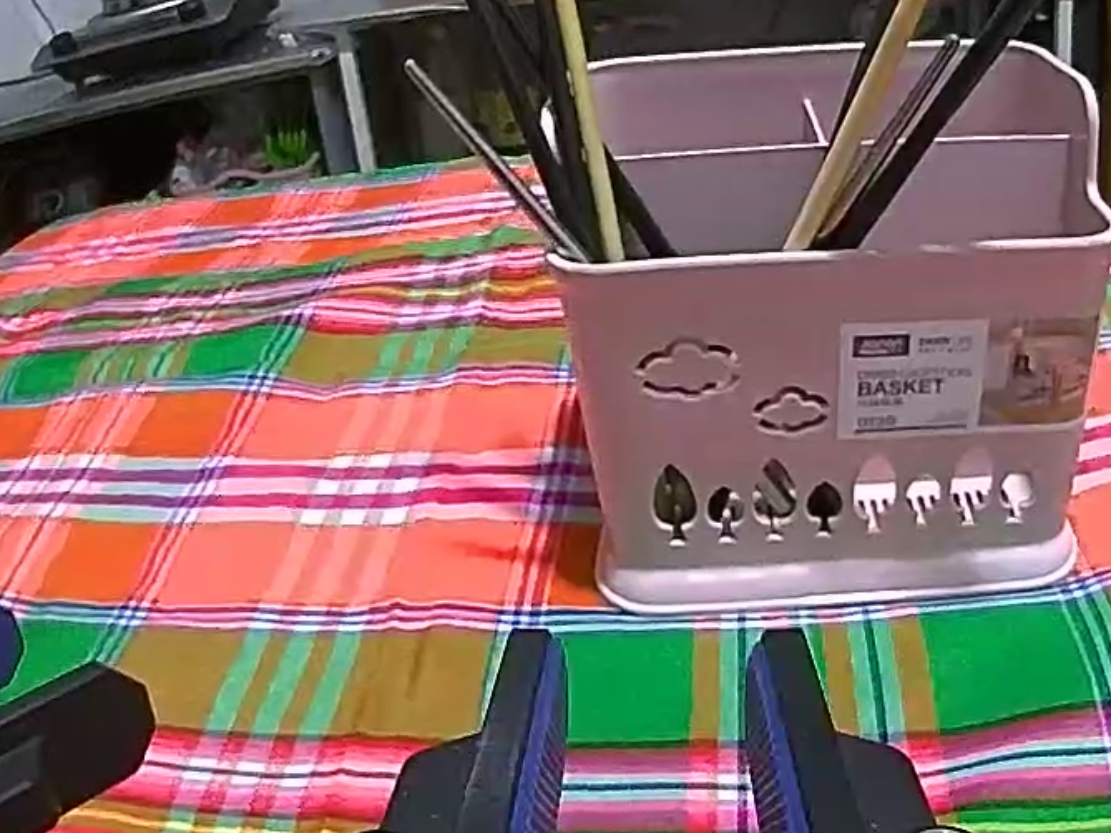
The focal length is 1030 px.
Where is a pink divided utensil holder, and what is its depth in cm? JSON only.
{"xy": [806, 427], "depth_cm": 26.3}
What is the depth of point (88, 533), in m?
0.347
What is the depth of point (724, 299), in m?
0.244
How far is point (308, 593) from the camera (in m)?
0.315
